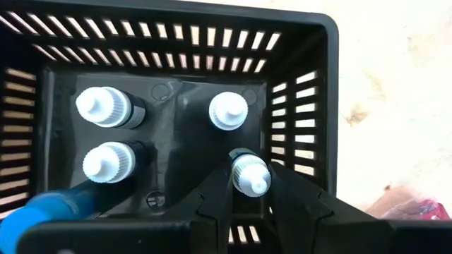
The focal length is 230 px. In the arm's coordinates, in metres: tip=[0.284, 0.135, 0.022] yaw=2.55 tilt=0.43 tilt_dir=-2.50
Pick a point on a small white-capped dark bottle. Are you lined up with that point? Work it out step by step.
Small white-capped dark bottle: pixel (248, 173)
Spot straight below the gripper: (249, 169)
Error right in the image ≈ -0.004 m
Error up in the image ≈ 0.001 m
Image right, in the arm's axes = (cos(yaw), sin(yaw)) = (cos(2.55), sin(2.55)) = (-0.830, 0.558)
Image up, in the arm's axes = (-sin(yaw), cos(yaw)) = (-0.558, -0.830)
Move = error right × image right + error up × image up = -0.004 × (-0.830, 0.558) + 0.001 × (-0.558, -0.830) = (0.003, -0.003) m
Target = tip + move = (0.284, 0.135) + (0.003, -0.003) = (0.287, 0.132) m
Length of the move = √(0.003² + (-0.003)²) = 0.004 m
Lined up (within 0.02 m)? 0.004 < 0.02, so yes
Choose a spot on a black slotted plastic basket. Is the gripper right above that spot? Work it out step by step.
Black slotted plastic basket: pixel (300, 106)
Spot straight below the gripper: (249, 169)
Error right in the image ≈ 0.028 m
Error up in the image ≈ 0.032 m
Image right, in the arm's axes = (cos(yaw), sin(yaw)) = (cos(2.55), sin(2.55)) = (-0.830, 0.558)
Image up, in the arm's axes = (-sin(yaw), cos(yaw)) = (-0.558, -0.830)
Move = error right × image right + error up × image up = 0.028 × (-0.830, 0.558) + 0.032 × (-0.558, -0.830) = (-0.041, -0.011) m
Target = tip + move = (0.284, 0.135) + (-0.041, -0.011) = (0.243, 0.124) m
Length of the move = √((-0.041)² + (-0.011)²) = 0.042 m
Lined up (within 0.02 m)? 0.042 ≥ 0.02, so no
